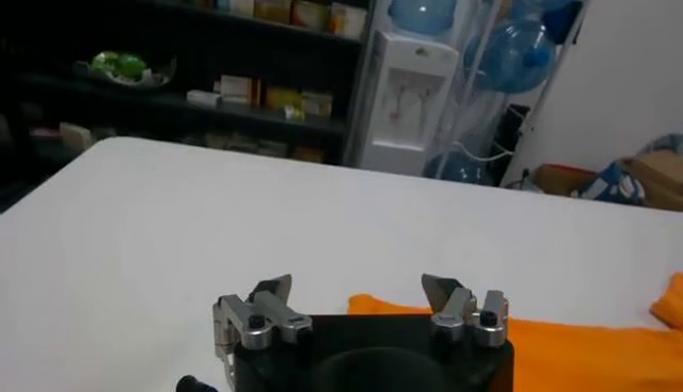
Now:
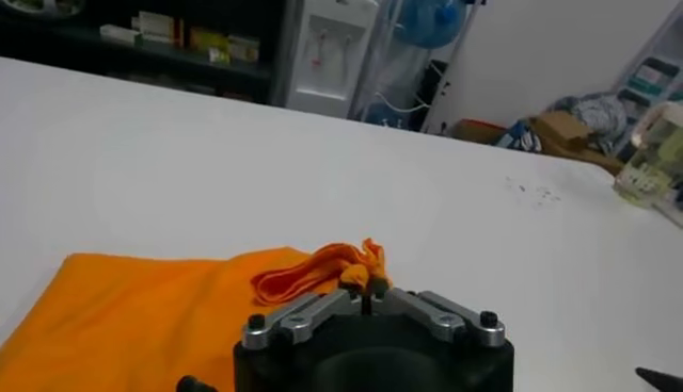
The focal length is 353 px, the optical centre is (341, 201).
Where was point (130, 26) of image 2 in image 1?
[212, 89]
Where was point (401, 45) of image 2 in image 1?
[479, 91]
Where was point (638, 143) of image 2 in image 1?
out of view
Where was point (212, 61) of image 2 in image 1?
[288, 118]
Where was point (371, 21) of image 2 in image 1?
[452, 70]
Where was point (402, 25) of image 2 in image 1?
[484, 71]
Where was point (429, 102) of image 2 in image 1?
[512, 149]
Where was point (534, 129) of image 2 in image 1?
[632, 173]
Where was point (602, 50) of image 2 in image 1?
out of view
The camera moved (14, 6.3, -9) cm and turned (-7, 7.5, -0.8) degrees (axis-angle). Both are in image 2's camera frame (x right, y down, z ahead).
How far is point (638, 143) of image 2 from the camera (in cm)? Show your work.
Same point in image 1: out of view, so can't triangulate
Depth by eye ≈ 72.0 cm
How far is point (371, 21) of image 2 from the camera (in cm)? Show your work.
Same point in image 1: (452, 70)
Lens distortion: small
With the camera's turn undone = (452, 70) rotated by (7, -7.5, 0.8) degrees = (410, 25)
Disparity in x = 410 - 371 = 39 px
Pixels from centre = 410 - 341 = 69 px
Depth = (focal length · move right - pixels from centre · move ahead) / disparity = (353 · 14 - 69 · (-9)) / 39 = (4942 - (-621)) / 39 = 5563 / 39 = 142.6 cm
